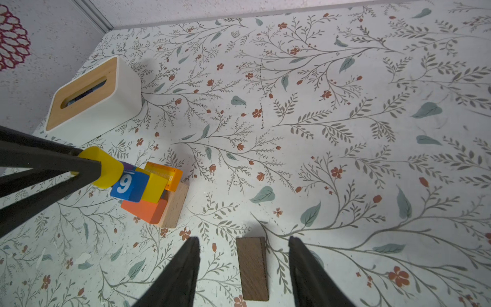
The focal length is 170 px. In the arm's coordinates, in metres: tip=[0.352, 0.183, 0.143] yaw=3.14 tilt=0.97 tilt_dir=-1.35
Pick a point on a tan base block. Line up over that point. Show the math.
Tan base block: at (174, 197)
Where the gripper would land: (275, 243)
Gap right in the picture ≈ -0.131 m
Gap up in the picture ≈ 0.055 m
Picture right, in the arm's axes = (cos(yaw), sin(yaw)) = (cos(3.14), sin(3.14)) = (-1.000, 0.002)
Picture up, in the arm's axes = (-sin(yaw), cos(yaw)) = (-0.002, -1.000)
Move = gap right × picture right + gap up × picture up = -0.131 × (-1.000, 0.002) + 0.055 × (-0.002, -1.000) = (0.131, -0.055) m
Goal = tip + move = (0.352, 0.183) + (0.131, -0.055) = (0.483, 0.128) m
Distance to move = √(0.131² + (-0.055)²) = 0.142 m
Lined up already (within 0.02 m)? 0.142 ≥ 0.02, so no
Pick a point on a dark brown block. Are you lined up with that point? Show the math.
Dark brown block: at (251, 246)
Where the gripper would land: (275, 243)
Gap right in the picture ≈ -0.024 m
Gap up in the picture ≈ -0.003 m
Picture right, in the arm's axes = (cos(yaw), sin(yaw)) = (cos(3.14), sin(3.14)) = (-1.000, 0.002)
Picture up, in the arm's axes = (-sin(yaw), cos(yaw)) = (-0.002, -1.000)
Move = gap right × picture right + gap up × picture up = -0.024 × (-1.000, 0.002) + (-0.003) × (-0.002, -1.000) = (0.024, 0.003) m
Goal = tip + move = (0.352, 0.183) + (0.024, 0.003) = (0.376, 0.186) m
Distance to move = √(0.024² + 0.003²) = 0.024 m
Lined up (within 0.02 m)? 0.024 ≥ 0.02, so no
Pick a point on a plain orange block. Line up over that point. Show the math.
Plain orange block: at (147, 210)
Where the gripper would land: (275, 243)
Gap right in the picture ≈ -0.154 m
Gap up in the picture ≈ 0.037 m
Picture right, in the arm's axes = (cos(yaw), sin(yaw)) = (cos(3.14), sin(3.14)) = (-1.000, 0.002)
Picture up, in the arm's axes = (-sin(yaw), cos(yaw)) = (-0.002, -1.000)
Move = gap right × picture right + gap up × picture up = -0.154 × (-1.000, 0.002) + 0.037 × (-0.002, -1.000) = (0.154, -0.037) m
Goal = tip + move = (0.352, 0.183) + (0.154, -0.037) = (0.506, 0.146) m
Distance to move = √(0.154² + (-0.037)²) = 0.158 m
Lined up already (within 0.02 m)? 0.158 ≥ 0.02, so no
